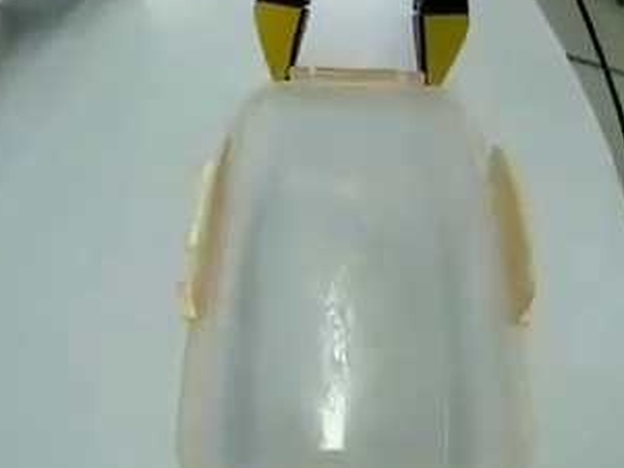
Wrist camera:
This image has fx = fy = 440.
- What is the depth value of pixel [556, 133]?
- 27 centimeters.
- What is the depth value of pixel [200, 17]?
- 37 centimeters.
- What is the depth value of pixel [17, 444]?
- 18 centimeters.
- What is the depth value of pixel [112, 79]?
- 33 centimeters.
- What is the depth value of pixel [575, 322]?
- 20 centimeters.
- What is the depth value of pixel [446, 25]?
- 17 centimeters.
